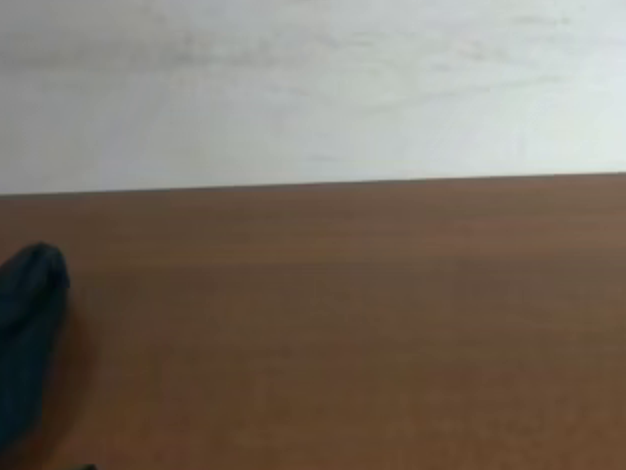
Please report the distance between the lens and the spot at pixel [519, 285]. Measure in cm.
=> That's 44.5 centimeters.
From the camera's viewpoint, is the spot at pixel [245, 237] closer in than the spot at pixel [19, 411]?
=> No.
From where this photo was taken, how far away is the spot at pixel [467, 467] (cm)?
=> Around 30.7 centimeters.
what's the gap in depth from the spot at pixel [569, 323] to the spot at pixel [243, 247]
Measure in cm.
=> The spot at pixel [243, 247] is 13.8 centimeters farther back.
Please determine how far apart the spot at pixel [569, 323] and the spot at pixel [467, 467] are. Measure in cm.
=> roughly 14.2 centimeters
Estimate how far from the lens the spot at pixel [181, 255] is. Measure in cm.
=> Approximately 53.3 centimeters.
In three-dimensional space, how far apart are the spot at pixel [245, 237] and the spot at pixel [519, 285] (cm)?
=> Around 22.9 centimeters.
